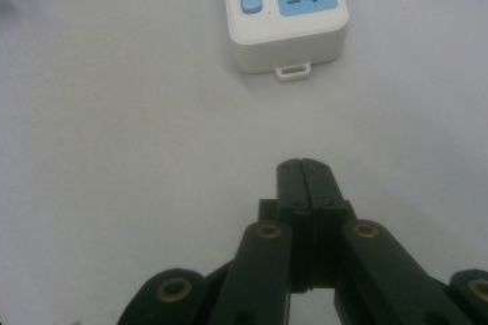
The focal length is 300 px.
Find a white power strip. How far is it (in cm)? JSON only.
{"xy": [288, 33], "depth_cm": 16.6}
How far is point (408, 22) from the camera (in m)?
0.199
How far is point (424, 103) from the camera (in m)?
0.178
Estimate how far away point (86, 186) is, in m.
0.172
